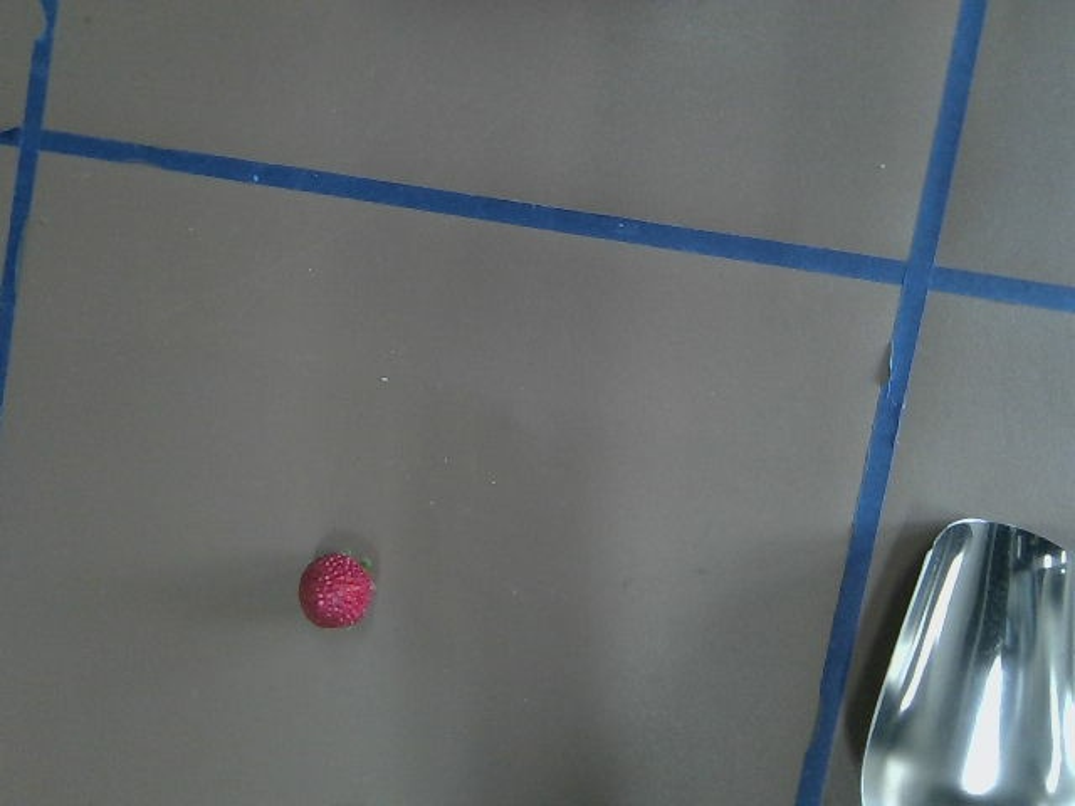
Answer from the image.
To fit around the strawberry located at 338,588, the fingers should spread 31 mm.
The picture puts the strawberry located at 338,588 at a depth of 326 mm.
